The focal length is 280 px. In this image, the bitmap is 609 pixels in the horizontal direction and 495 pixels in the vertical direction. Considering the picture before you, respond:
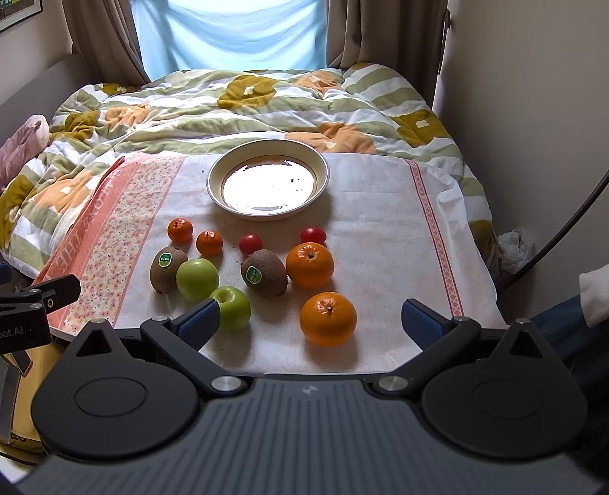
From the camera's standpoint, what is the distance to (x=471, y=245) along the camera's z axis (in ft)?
1.125

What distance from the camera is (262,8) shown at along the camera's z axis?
3.918ft

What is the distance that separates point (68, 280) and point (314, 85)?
121.6 centimetres

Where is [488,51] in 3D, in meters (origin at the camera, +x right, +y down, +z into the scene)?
(0.725, -0.733, 0.783)

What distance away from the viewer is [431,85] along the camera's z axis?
1.298m

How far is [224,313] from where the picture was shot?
0.947 feet

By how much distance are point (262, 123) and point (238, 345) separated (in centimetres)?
83.6

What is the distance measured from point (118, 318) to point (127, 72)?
1.670m

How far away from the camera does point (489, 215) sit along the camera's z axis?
2.143 ft

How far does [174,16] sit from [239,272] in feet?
5.566

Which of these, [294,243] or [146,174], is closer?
[294,243]

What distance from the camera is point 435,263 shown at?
1.243ft

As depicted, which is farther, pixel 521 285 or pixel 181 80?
pixel 181 80

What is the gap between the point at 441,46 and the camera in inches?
43.54

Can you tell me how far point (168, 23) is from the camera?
1.190 meters

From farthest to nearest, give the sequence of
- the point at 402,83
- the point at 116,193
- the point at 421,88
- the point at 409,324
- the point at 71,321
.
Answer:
the point at 421,88 > the point at 402,83 > the point at 116,193 > the point at 71,321 > the point at 409,324

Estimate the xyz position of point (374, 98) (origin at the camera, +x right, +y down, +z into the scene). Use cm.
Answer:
(28.3, -57.6, 108.8)

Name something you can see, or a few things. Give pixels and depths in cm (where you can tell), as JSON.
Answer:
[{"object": "bed", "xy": [236, 111], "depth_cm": 99.8}, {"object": "towel", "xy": [381, 235], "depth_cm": 41.1}, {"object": "plate", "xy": [228, 205]}]
